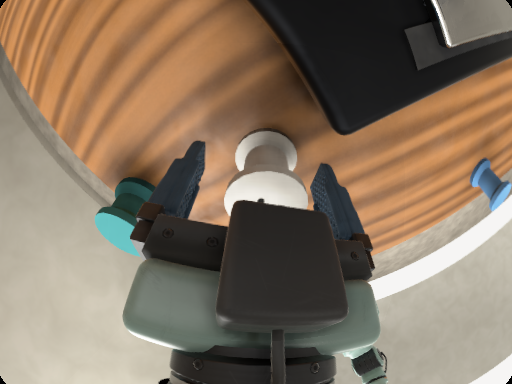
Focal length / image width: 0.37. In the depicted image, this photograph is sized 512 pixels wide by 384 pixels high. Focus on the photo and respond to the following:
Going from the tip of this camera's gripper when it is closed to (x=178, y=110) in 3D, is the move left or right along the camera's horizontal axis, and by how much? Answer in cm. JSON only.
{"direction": "left", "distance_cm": 7.7}

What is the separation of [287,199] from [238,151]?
0.073m

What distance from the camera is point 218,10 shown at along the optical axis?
97mm

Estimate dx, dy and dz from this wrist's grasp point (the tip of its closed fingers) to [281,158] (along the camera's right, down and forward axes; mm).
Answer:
(16, -5, -4)

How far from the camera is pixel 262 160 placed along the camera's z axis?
143 millimetres

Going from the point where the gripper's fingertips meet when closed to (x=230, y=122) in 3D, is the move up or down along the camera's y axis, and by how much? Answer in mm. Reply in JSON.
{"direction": "up", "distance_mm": 41}

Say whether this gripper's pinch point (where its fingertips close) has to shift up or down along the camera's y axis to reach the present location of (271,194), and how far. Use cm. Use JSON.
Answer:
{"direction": "down", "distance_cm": 2.4}

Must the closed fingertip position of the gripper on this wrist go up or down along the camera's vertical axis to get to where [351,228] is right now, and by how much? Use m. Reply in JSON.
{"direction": "down", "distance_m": 0.043}

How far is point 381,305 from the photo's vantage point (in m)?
3.177

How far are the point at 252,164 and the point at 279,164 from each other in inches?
0.81

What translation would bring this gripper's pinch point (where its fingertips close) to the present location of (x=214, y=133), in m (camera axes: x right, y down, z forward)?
(-0.044, -0.033, 0.016)

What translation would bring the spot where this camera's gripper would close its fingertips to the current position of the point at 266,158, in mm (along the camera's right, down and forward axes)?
(3, -3, -12)

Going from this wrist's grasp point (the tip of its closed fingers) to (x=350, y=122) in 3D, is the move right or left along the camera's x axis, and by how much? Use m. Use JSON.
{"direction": "right", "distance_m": 0.060}

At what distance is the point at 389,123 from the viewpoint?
15.1 centimetres

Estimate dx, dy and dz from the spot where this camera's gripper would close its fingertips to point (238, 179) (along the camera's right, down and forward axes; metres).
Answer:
(-0.016, 0.014, -0.037)

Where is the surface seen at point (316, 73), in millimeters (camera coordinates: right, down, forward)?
(37, -72, 96)

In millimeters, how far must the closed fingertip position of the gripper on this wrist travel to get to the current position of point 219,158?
56

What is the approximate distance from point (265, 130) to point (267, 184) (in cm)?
6.5

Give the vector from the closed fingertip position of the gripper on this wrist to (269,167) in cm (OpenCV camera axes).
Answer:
(0.4, 0.7, -3.9)

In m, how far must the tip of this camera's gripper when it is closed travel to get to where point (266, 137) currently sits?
0.026
